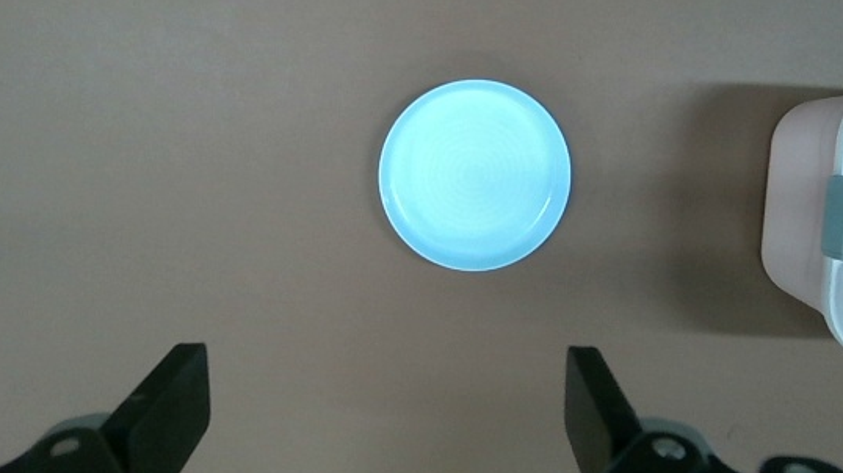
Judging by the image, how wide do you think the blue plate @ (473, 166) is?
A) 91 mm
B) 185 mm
B
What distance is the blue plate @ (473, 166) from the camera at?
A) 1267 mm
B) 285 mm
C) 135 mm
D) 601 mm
D
